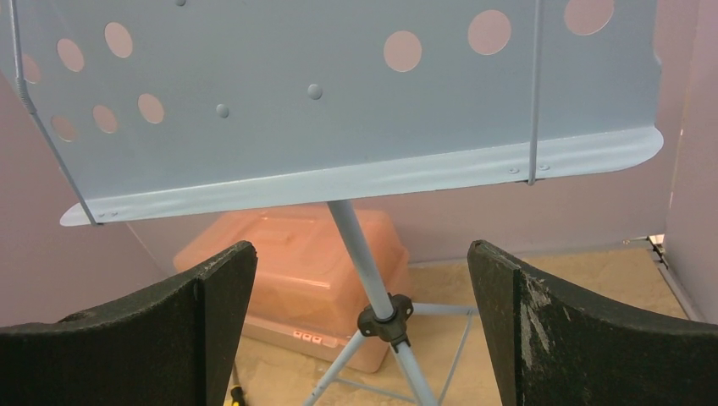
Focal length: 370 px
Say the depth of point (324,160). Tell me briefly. About 228 mm from the camera.
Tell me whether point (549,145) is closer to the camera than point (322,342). Yes.
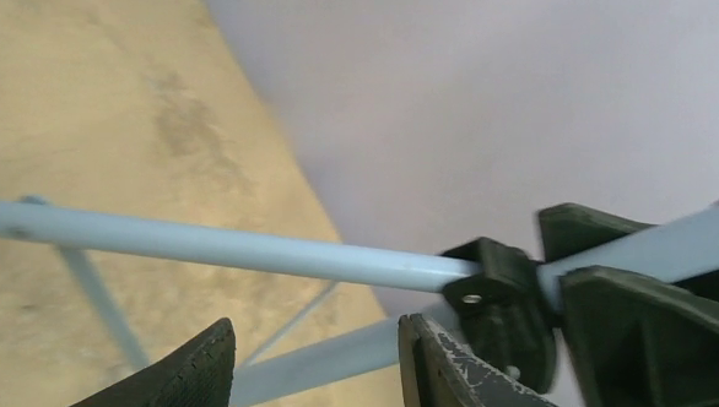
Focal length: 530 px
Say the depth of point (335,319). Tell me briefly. About 553 mm from the camera.
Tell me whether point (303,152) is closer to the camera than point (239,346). No.
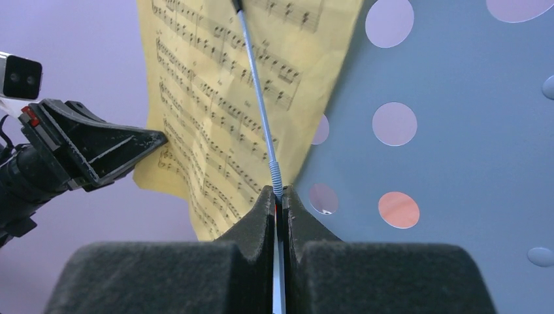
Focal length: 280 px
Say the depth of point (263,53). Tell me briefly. About 154 mm from the camera.
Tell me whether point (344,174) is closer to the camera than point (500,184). No.
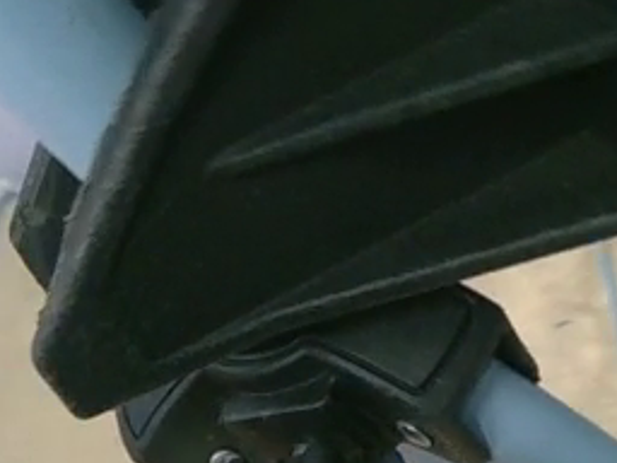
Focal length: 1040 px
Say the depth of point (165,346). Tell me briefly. About 125 mm from the camera.
